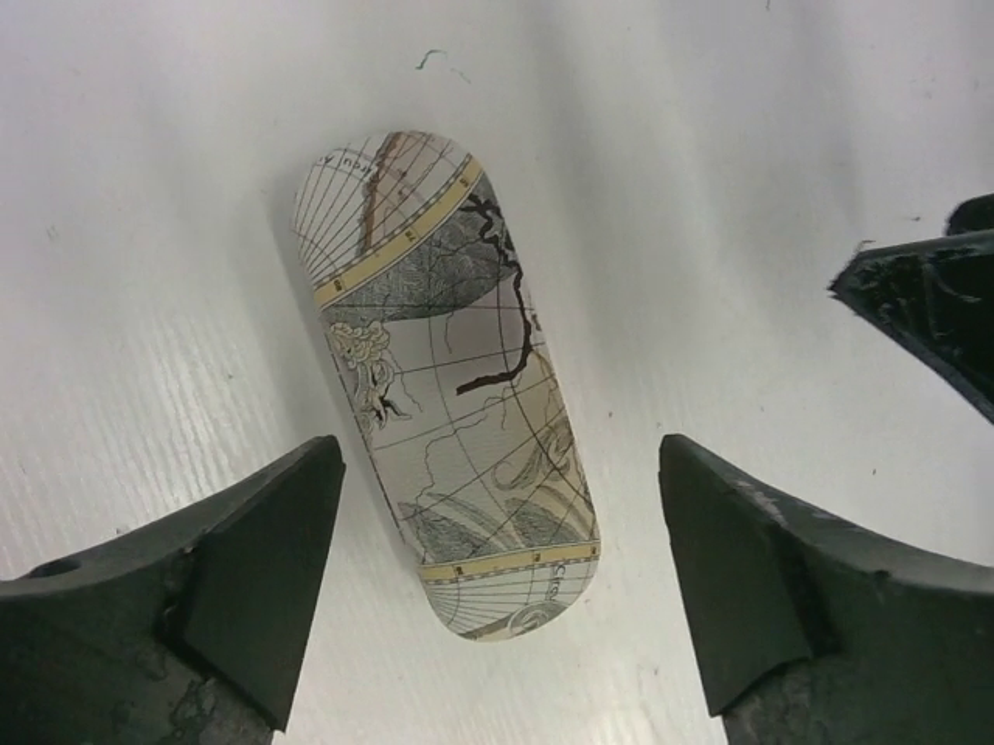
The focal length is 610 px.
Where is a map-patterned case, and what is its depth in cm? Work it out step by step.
Position in the image: (448, 381)
Endpoints: (371, 136), (526, 633)
Span in the image = sqrt((526 - 371)^2 + (633 - 136)^2) = 521 px
Actual span ≈ 15.5 cm
Depth = focal length * actual span / span in the image = 610 * 15.5 / 521 = 18.1 cm
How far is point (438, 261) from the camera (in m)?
0.16
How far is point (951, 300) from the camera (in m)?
0.12
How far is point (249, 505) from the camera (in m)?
0.10
